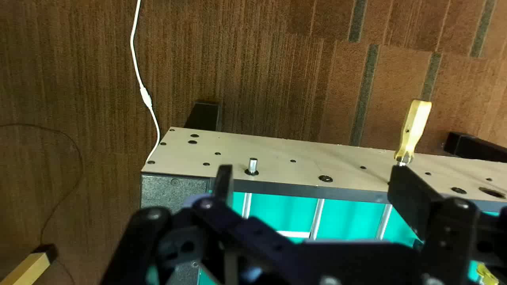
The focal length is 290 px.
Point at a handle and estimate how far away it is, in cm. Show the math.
Location: (414, 120)
Edges: (402, 129), (421, 135)
Size in pixels = √((421 − 402)² + (135 − 129)²) = 20 px
True size ≈ 3.6 cm
Distance = focal length × true size ÷ size in pixels = 290 × 3.6 ÷ 20 = 52.2 cm
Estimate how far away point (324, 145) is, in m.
0.80
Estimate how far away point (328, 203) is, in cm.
62.6
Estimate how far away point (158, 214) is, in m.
0.11
